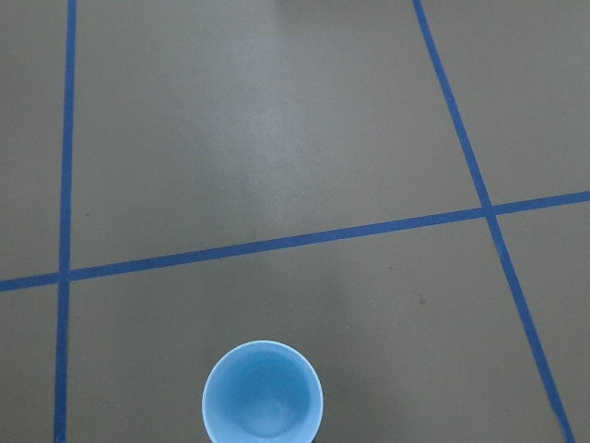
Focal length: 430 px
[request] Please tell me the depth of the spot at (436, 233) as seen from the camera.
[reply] The distance between the lens and the spot at (436, 233) is 15.8 inches.
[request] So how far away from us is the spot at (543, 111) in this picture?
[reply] Looking through the camera, the spot at (543, 111) is about 18.0 inches away.
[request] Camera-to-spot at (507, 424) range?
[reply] The spot at (507, 424) lies at roughly 13.4 inches from the camera.
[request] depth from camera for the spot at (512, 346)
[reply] The spot at (512, 346) sits 14.3 inches from the camera.
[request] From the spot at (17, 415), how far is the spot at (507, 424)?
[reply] The 3D distance between the spot at (17, 415) and the spot at (507, 424) comes to 15.5 inches.
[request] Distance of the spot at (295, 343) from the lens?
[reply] From the lens, the spot at (295, 343) is about 14.3 inches away.
